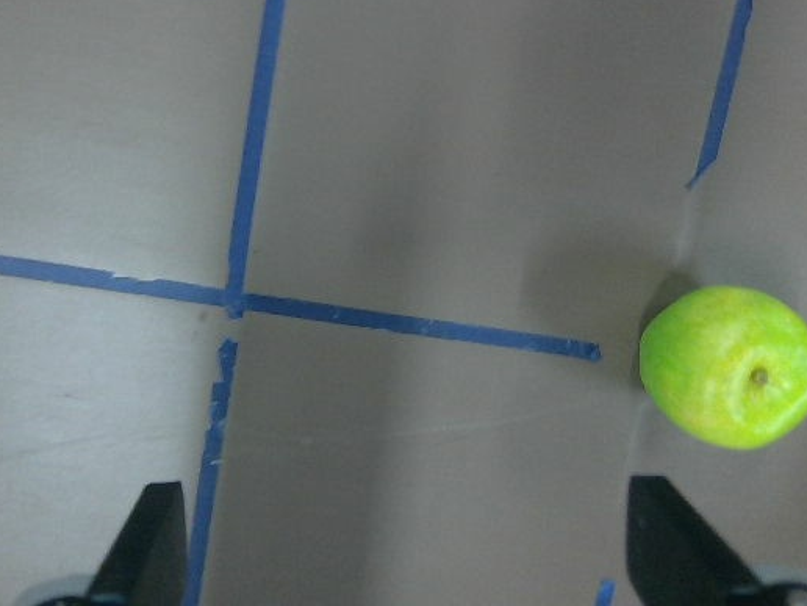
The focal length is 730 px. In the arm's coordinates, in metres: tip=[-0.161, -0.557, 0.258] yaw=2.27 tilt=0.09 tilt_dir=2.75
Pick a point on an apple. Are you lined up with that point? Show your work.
Apple: at (732, 362)
Where the gripper would land: (337, 311)
Offset right in the picture ≈ 0.186 m
Offset up in the picture ≈ -0.022 m
Picture right, in the arm's axes = (cos(yaw), sin(yaw)) = (cos(2.27), sin(2.27)) = (-0.644, 0.765)
Picture up, in the arm's axes = (-sin(yaw), cos(yaw)) = (-0.765, -0.644)
Move = offset right × picture right + offset up × picture up = 0.186 × (-0.644, 0.765) + (-0.022) × (-0.765, -0.644) = (-0.103, 0.156) m
Target = tip + move = (-0.161, -0.557) + (-0.103, 0.156) = (-0.264, -0.401) m
Distance to move = √((-0.103)² + 0.156²) = 0.187 m
Lined up (within 0.02 m)? 0.187 ≥ 0.02, so no
